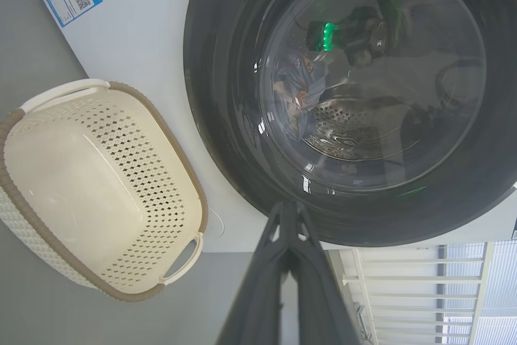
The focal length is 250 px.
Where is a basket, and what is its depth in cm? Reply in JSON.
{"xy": [87, 183], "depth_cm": 38.7}
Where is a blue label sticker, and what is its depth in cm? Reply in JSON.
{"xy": [71, 2], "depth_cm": 33.9}
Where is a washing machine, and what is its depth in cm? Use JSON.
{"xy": [403, 107], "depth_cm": 34.4}
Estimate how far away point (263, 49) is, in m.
0.325
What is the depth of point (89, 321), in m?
0.353
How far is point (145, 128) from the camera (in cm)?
40.2
